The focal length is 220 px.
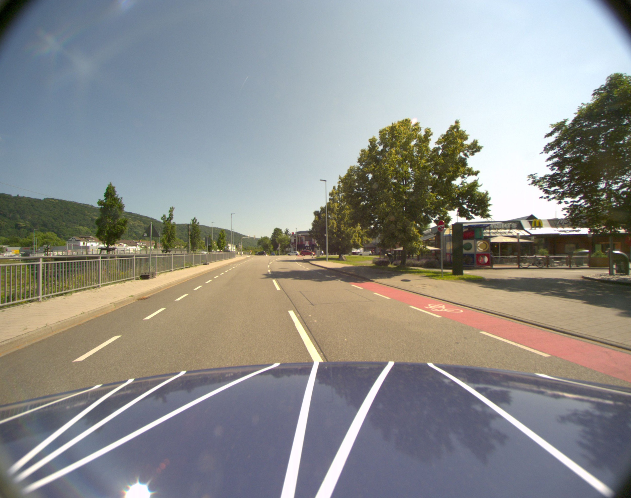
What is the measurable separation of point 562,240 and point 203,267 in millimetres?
41703

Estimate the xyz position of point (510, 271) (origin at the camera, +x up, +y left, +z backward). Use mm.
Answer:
(-1600, -15480, -17677)

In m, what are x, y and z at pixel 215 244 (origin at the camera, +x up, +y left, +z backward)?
(1.00, 15.19, -33.18)

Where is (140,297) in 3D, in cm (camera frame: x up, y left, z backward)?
(-165, 629, -791)

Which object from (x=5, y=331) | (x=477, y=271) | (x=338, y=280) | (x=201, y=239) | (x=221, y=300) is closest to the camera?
(x=5, y=331)

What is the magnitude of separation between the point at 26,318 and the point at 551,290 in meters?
17.2

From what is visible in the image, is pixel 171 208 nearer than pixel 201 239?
Yes

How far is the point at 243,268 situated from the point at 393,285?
1484 cm

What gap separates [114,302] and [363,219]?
1347 cm

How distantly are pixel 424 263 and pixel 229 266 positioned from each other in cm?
2017

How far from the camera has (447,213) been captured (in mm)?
15288

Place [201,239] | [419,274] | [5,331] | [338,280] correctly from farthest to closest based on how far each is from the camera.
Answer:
[201,239]
[419,274]
[338,280]
[5,331]

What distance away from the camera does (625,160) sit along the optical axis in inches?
426

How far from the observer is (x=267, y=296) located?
26.1 feet

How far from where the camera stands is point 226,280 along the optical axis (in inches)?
497

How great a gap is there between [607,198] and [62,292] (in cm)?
2277

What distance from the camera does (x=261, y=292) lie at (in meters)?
8.67

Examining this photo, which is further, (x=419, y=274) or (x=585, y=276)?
(x=585, y=276)

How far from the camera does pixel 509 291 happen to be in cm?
854

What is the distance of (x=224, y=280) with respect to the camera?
12904 millimetres

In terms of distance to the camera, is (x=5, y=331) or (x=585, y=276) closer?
(x=5, y=331)

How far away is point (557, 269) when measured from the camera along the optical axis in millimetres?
18102

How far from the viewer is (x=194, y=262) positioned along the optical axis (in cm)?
2105
